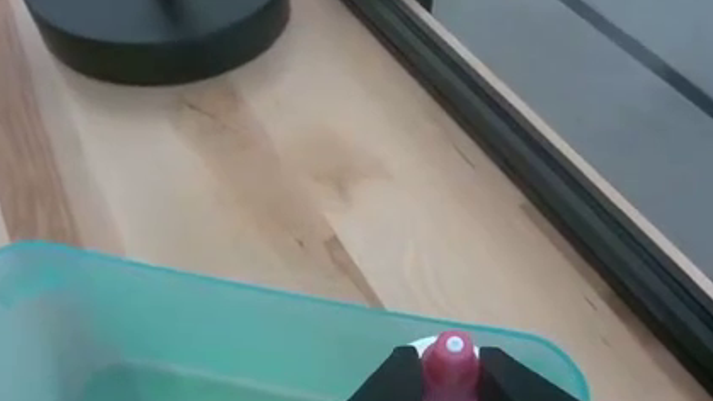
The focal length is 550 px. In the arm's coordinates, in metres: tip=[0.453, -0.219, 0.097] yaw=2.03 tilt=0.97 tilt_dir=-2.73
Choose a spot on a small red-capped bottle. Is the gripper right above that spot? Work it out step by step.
Small red-capped bottle: at (448, 372)
Spot straight below the gripper: (447, 366)
Gap right in the image ≈ -0.001 m
Gap up in the image ≈ -0.004 m
Image right, in the arm's axes = (cos(yaw), sin(yaw)) = (cos(2.03), sin(2.03)) = (-0.443, 0.896)
Image up, in the arm's axes = (-sin(yaw), cos(yaw)) = (-0.896, -0.443)
Move = gap right · image right + gap up · image up = -0.001 · (-0.443, 0.896) + (-0.004) · (-0.896, -0.443) = (0.004, 0.001) m
New position = tip + move = (0.453, -0.219) + (0.004, 0.001) = (0.457, -0.218) m
Distance to move = √(0.004² + 0.001²) = 0.004 m
Lined up (within 0.02 m)? 0.004 < 0.02, so yes
